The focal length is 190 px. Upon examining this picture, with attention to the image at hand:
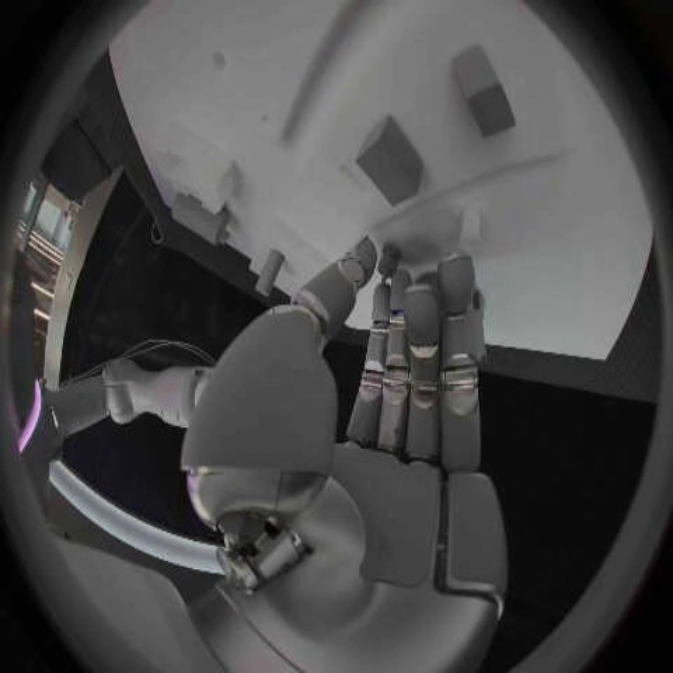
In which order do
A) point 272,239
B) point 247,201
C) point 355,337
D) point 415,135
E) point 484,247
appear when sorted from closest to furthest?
point 415,135
point 484,247
point 247,201
point 272,239
point 355,337

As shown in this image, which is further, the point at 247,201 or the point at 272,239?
the point at 272,239

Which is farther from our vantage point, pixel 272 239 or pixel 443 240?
pixel 272 239

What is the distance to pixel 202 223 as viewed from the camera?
15.0 cm

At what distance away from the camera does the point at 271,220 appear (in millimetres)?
147

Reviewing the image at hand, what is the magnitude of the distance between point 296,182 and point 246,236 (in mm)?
128

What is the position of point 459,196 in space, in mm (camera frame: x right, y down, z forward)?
(55, -52, 69)

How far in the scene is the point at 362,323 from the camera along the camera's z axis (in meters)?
0.306

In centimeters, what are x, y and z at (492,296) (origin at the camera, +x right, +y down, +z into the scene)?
(11.1, -2.4, 11.1)

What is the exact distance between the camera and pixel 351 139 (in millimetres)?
64

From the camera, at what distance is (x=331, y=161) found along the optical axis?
77 mm

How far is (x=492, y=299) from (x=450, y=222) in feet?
0.221

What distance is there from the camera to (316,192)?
106 millimetres

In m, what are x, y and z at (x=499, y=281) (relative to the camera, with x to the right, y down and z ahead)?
(0.103, -0.029, 0.096)

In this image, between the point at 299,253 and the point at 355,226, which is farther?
the point at 299,253

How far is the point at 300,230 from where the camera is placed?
15.2 cm

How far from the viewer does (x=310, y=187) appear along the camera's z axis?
10.3 centimetres

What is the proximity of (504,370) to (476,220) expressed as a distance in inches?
8.81

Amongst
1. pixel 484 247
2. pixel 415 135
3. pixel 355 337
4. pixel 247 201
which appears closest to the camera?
pixel 415 135

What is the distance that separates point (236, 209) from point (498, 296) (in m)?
0.234

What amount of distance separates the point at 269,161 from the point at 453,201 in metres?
0.107

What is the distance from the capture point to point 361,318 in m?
0.291

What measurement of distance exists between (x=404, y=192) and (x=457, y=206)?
0.129ft
